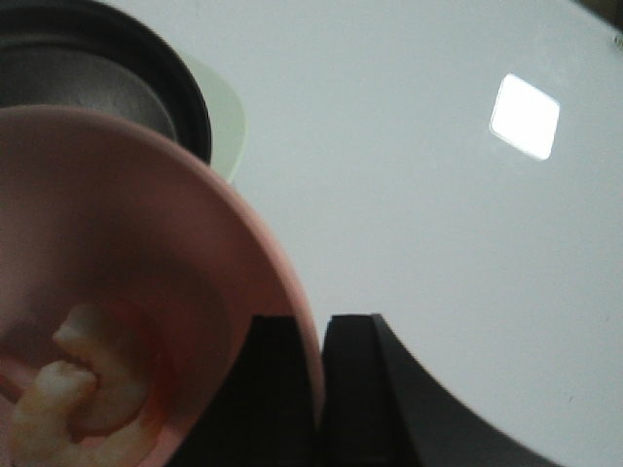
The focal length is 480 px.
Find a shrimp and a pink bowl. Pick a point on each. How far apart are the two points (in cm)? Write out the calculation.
Shrimp: at (104, 344), depth ≈ 15.9 cm
Pink bowl: at (115, 218), depth ≈ 14.8 cm
Gap across the image ≈ 4.2 cm
Depth gap = 15.9 - 14.8 = 1.1 cm
Distance = sqrt(gap across the image^2 + depth gap^2) = sqrt(4.2^2 + 1.1^2) = 4.3 cm
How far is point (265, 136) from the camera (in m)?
0.38
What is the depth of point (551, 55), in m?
0.53
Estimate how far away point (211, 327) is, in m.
0.16
